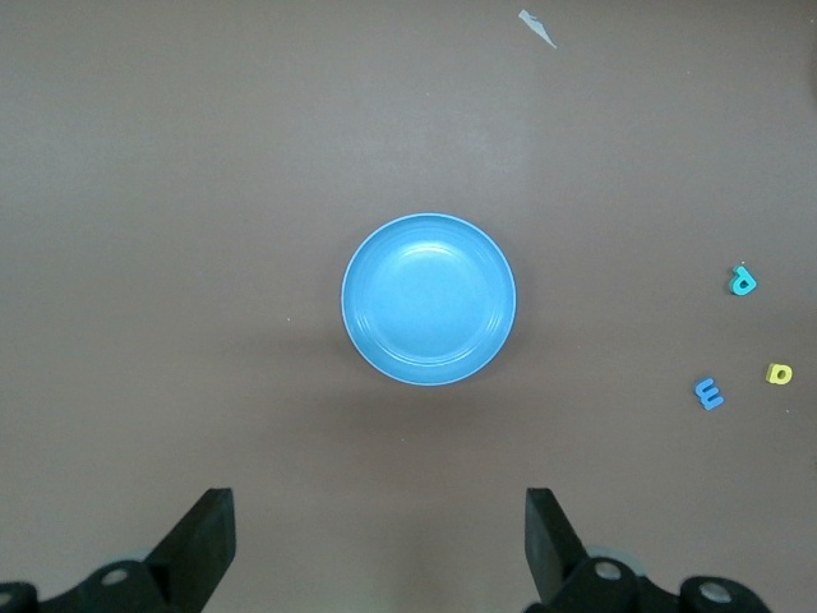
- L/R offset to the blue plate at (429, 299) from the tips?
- It comes to 29 mm to the right.
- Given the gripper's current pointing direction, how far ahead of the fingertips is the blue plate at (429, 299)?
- Still 418 mm.
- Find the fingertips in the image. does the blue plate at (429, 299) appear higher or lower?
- In the image, the blue plate at (429, 299) appears higher than the fingertips.
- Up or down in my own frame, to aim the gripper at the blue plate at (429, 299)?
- The gripper should go up.
